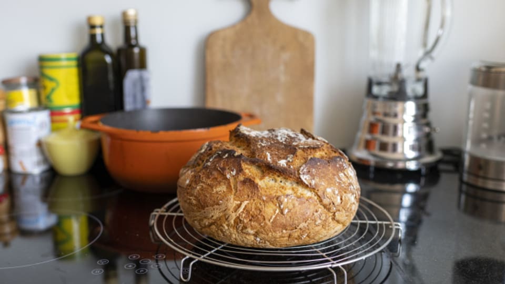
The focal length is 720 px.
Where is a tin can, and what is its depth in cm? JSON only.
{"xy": [27, 139], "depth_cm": 131.4}
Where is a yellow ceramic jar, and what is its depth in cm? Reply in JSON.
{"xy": [71, 150], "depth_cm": 130.5}
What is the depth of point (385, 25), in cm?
131.9
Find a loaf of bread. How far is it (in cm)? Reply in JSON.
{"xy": [269, 189], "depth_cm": 96.9}
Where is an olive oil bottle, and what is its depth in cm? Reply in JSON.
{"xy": [133, 66], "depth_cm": 135.4}
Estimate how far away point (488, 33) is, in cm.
136.8
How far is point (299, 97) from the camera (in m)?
1.399
